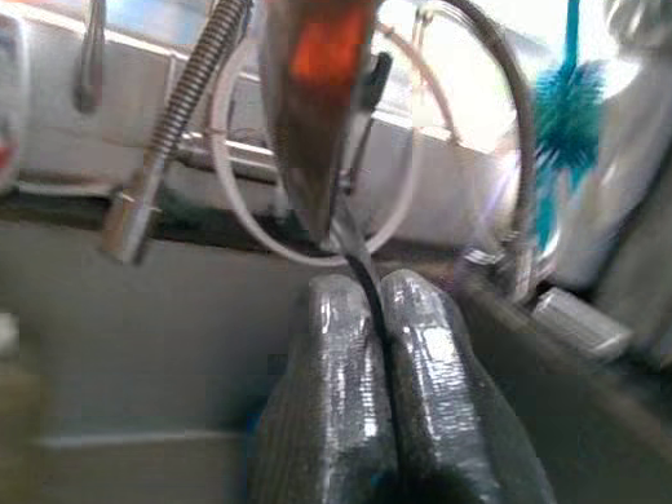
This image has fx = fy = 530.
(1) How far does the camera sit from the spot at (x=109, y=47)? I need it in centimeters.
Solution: That's 40.6 cm.
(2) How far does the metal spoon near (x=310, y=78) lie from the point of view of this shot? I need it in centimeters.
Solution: Estimated at 6.7 cm.
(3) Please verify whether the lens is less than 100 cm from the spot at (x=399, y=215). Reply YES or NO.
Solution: YES.
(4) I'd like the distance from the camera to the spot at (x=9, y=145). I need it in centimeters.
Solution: Around 36.5 cm.
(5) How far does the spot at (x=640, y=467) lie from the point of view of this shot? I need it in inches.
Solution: The spot at (x=640, y=467) sits about 15.2 in away.
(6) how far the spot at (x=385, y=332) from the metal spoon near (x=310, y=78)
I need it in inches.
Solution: Just about 1.5 in.
